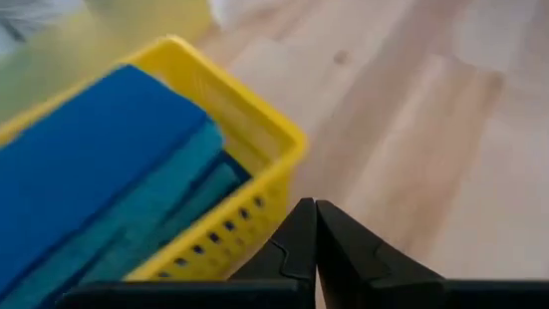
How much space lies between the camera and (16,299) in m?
0.104

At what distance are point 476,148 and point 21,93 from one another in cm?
25.9

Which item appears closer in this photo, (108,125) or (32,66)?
(108,125)

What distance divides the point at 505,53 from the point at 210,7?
237mm

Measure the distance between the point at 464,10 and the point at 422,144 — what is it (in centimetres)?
14.0

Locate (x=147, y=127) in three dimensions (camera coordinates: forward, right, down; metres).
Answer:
(0.125, -0.048, -0.010)

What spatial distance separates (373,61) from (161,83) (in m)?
0.151

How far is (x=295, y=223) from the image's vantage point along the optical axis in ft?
0.274

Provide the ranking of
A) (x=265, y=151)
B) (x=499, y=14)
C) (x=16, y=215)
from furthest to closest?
1. (x=499, y=14)
2. (x=265, y=151)
3. (x=16, y=215)

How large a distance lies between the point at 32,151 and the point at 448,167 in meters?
0.190

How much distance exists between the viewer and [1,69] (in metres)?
0.177

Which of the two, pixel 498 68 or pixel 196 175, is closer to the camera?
pixel 196 175

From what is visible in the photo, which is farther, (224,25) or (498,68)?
(224,25)

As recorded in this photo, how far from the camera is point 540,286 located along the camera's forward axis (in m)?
0.033

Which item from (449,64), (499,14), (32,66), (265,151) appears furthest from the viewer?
(499,14)

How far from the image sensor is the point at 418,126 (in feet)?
0.612

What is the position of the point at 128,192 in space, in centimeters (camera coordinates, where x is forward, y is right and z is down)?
(11.4, -5.1, 1.3)

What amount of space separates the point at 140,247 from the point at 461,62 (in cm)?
22.1

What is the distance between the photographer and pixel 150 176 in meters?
0.118

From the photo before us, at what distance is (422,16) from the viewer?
24.7 centimetres

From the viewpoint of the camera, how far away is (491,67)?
204 millimetres

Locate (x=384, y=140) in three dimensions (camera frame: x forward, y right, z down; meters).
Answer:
(0.185, 0.064, -0.008)

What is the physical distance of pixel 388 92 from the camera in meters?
0.207
